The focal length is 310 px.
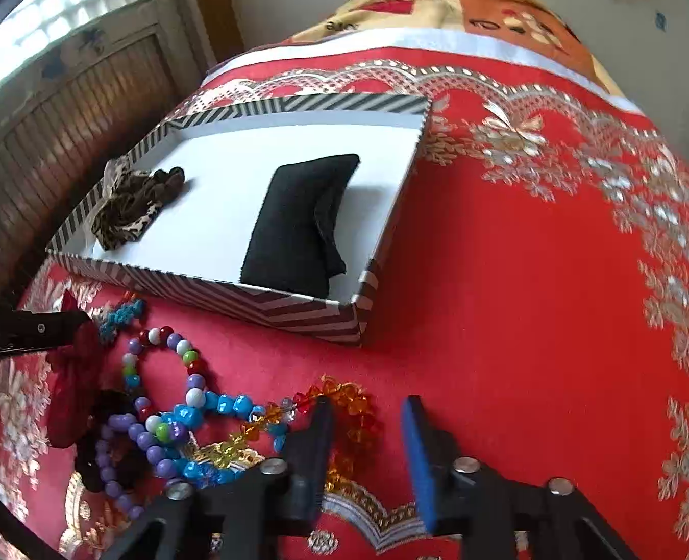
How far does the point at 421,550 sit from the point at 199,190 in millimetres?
296

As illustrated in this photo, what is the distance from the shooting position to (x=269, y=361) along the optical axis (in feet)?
0.474

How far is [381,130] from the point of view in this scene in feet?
0.879

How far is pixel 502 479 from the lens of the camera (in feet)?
0.201

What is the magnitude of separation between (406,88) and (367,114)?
88 millimetres

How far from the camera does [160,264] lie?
203mm

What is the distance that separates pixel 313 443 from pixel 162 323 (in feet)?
0.442

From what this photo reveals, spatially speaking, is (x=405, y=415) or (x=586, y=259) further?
(x=586, y=259)

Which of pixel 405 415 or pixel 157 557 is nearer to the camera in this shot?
pixel 157 557

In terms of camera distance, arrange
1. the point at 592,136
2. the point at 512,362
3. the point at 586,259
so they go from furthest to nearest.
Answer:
the point at 592,136 → the point at 586,259 → the point at 512,362

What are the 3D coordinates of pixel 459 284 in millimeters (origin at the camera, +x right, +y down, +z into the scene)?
(60, 1, 158)

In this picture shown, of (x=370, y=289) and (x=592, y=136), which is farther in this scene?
(x=592, y=136)

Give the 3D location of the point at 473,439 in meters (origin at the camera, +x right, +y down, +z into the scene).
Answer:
(0.053, 0.064, 0.110)

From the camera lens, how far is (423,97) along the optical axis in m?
0.238

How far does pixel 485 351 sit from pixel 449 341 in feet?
0.058

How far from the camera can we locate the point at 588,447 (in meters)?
0.094

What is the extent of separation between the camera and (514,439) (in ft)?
0.347

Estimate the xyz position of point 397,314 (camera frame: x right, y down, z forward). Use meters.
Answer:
(0.026, 0.017, 0.152)

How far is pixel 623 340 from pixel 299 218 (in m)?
0.190

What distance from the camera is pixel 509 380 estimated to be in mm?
123

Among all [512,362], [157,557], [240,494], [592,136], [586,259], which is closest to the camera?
[157,557]

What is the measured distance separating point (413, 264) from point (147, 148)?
36.0 centimetres

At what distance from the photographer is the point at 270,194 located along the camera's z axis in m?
0.180
